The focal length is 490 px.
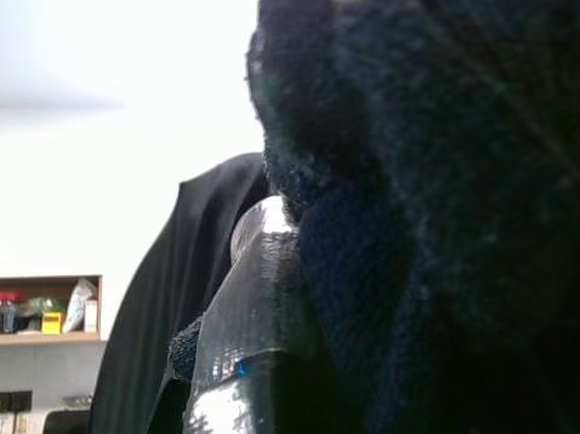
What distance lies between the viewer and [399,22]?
6.5 centimetres

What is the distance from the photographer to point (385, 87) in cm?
6.6

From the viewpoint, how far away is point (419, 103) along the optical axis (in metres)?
0.07

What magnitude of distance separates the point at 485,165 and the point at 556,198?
0.033 feet

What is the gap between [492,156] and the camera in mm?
64

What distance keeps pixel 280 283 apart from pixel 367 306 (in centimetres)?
1.1

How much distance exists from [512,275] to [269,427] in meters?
0.04

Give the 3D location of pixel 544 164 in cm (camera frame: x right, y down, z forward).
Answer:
(3.3, -0.7, 6.4)

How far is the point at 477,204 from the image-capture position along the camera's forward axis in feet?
0.21

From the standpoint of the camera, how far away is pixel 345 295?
0.06 m

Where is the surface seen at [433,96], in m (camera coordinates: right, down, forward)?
(0.018, -0.015, 0.064)

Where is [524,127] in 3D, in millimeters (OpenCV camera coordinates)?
(30, -11, 63)

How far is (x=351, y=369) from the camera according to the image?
6.0 cm

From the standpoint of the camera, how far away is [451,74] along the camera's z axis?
6.4 cm

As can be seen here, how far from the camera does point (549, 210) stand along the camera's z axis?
0.212ft
